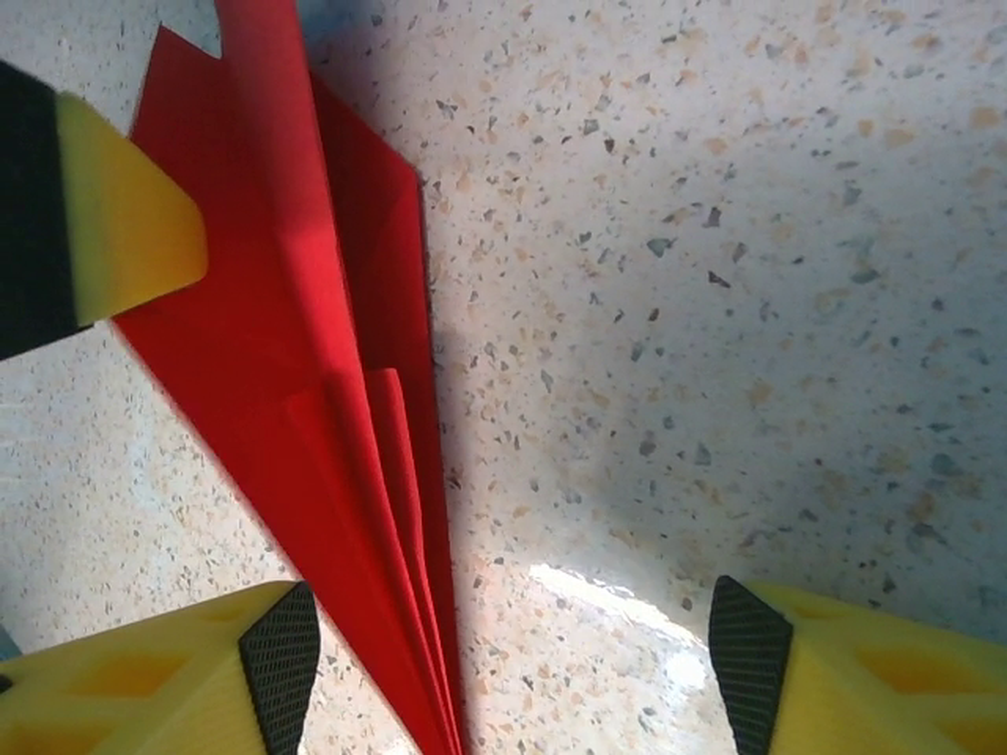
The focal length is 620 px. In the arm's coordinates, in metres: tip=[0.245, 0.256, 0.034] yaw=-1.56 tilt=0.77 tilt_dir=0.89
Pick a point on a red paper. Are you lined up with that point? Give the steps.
Red paper: at (334, 405)
Going straight down, the gripper lands at: (600, 569)
Error right in the image ≈ -0.066 m
Error up in the image ≈ 0.030 m
Image right, in the arm's axes = (cos(yaw), sin(yaw)) = (cos(-1.56), sin(-1.56)) = (0.011, -1.000)
Image up, in the arm's axes = (-sin(yaw), cos(yaw)) = (1.000, 0.011)
Move = error right × image right + error up × image up = -0.066 × (0.011, -1.000) + 0.030 × (1.000, 0.011) = (0.029, 0.066) m
New position = tip + move = (0.245, 0.256) + (0.029, 0.066) = (0.274, 0.322) m
Length of the move = √(0.029² + 0.066²) = 0.072 m
Lined up (within 0.02 m)? 0.072 ≥ 0.02, so no
